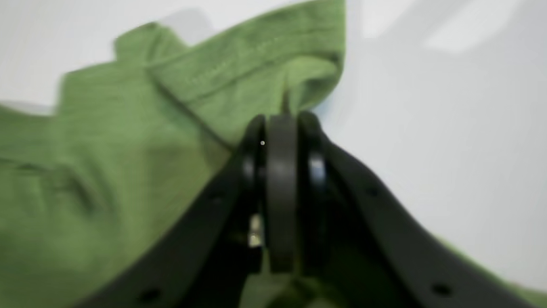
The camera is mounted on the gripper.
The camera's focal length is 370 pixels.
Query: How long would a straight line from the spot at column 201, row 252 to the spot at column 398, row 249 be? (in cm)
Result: 3.4 cm
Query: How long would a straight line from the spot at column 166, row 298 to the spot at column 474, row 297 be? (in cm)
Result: 4.6 cm
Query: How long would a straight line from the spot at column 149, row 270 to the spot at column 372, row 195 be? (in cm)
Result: 4.5 cm
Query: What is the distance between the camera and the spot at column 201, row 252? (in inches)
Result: 2.6 in
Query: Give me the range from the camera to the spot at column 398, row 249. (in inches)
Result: 2.5 in
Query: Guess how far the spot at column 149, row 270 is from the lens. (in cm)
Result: 6.3 cm
